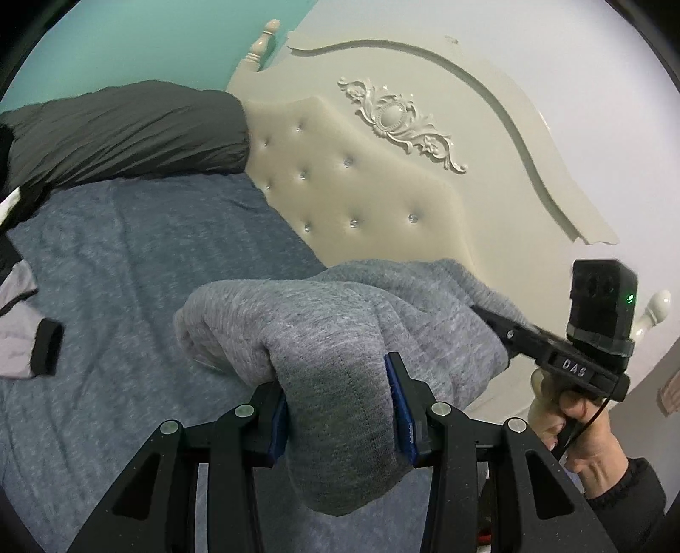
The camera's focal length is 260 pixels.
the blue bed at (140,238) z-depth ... 402 mm.
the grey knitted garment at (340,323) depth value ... 91 mm.
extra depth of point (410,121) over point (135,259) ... 56 mm.
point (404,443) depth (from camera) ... 70 mm.
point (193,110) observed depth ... 479 mm.
